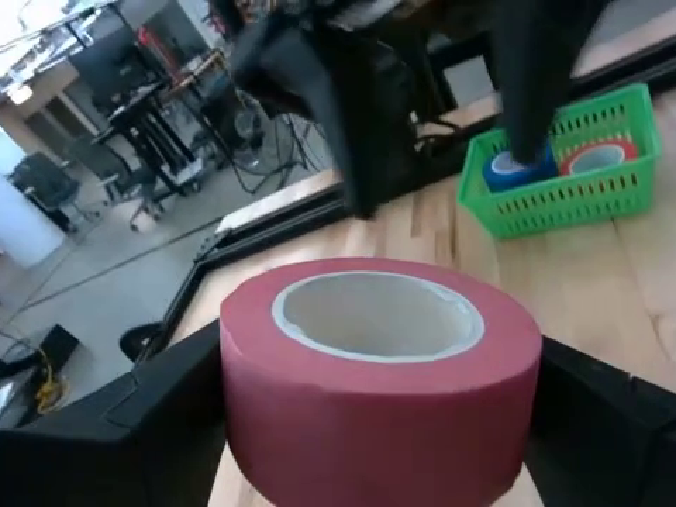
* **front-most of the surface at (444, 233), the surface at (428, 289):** surface at (428, 289)
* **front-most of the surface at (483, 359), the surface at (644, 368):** surface at (483, 359)
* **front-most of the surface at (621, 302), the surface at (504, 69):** surface at (504, 69)
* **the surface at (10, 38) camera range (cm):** 429
